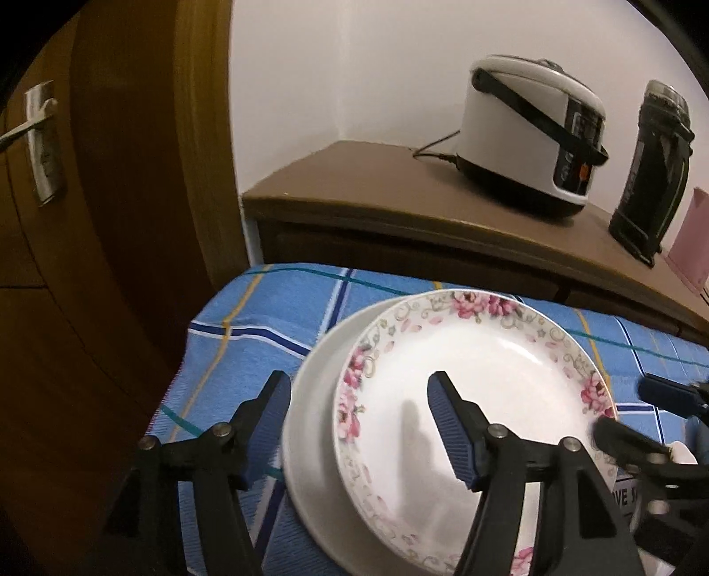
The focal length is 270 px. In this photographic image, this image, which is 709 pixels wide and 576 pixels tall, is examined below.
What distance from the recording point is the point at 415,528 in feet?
0.300

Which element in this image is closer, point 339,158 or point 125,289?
point 125,289

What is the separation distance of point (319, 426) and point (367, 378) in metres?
0.035

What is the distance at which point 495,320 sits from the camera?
173mm

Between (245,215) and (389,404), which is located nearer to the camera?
(389,404)

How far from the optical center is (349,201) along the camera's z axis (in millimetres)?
244

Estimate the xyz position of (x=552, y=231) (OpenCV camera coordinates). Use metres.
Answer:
(0.229, -0.087, 0.253)

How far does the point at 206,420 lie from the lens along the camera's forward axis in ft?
0.413

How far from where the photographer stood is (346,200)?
9.68 inches

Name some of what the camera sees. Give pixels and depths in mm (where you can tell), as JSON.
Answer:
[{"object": "brown cabinet", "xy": [355, 185], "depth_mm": 281}, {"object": "plain white plate", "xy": [309, 398], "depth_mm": 137}, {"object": "metal handle", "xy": [35, 132]}, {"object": "blue checked cloth", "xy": [266, 319], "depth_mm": 183}, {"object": "white rice cooker", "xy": [527, 128], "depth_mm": 206}, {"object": "dark jug", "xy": [648, 173]}]

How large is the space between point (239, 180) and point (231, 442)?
253mm

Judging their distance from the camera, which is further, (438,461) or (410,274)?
(410,274)

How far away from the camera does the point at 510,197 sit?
0.279 m

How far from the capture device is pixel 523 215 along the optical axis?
272 mm

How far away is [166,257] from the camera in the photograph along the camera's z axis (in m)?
0.221

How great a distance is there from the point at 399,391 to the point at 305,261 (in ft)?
0.639

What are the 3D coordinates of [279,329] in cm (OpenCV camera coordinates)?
(-5.2, 1.6, 17.6)

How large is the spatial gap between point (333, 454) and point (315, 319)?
3.73 inches
